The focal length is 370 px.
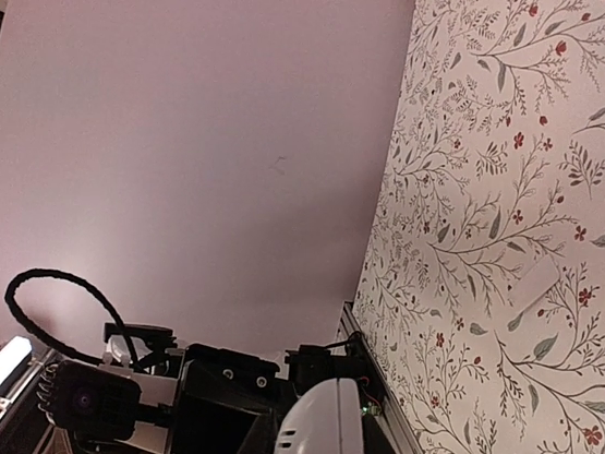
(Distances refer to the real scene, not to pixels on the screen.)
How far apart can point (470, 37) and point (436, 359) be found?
42.9 centimetres

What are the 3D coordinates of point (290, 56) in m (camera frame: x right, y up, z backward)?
(-0.026, 0.345, -0.702)

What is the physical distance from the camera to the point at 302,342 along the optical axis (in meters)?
0.860

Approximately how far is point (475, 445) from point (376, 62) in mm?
703

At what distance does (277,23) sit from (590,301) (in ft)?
2.341

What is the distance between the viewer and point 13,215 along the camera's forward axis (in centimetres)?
70.2

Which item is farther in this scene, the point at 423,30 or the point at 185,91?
the point at 185,91

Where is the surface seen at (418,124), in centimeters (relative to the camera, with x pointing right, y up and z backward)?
(19.1, 17.0, -58.4)

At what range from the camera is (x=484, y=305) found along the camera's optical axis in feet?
1.142

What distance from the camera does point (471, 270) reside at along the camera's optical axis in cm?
38.3

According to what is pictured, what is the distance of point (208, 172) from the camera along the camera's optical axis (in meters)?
0.741

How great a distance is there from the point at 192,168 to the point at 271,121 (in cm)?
18.7

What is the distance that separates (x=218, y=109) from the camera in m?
0.712

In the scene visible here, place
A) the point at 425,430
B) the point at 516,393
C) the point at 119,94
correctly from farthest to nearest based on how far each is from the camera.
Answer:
the point at 119,94 → the point at 425,430 → the point at 516,393

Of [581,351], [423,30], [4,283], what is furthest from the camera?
[4,283]

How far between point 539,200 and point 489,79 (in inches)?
7.11

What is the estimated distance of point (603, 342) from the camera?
0.192 metres

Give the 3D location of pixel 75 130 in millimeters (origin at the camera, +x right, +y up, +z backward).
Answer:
(-487, 210, -682)

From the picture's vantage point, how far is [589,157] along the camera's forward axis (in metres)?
0.231

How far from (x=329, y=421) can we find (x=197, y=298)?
0.782 m

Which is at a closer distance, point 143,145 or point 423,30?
point 423,30

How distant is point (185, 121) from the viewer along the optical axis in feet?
2.330

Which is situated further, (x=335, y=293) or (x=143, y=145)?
(x=335, y=293)
